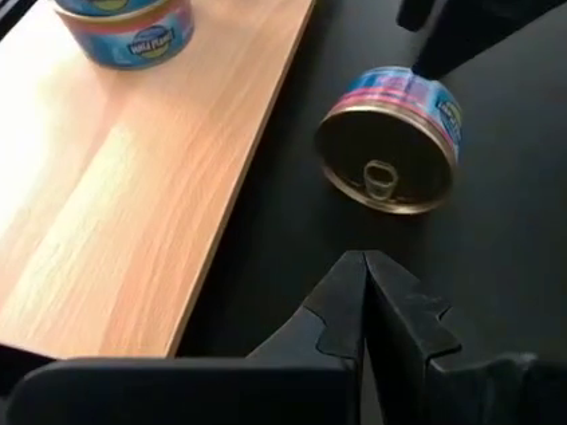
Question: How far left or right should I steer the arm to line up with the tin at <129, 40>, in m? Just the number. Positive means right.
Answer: -0.132

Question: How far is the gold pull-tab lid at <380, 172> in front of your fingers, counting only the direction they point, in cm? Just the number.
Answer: 15.0

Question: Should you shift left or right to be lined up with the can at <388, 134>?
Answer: right

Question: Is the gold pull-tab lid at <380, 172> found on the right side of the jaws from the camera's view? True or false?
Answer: True.

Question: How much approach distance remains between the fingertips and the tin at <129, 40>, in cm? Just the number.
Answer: 18.5

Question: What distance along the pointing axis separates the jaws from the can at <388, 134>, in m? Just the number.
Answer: 0.132

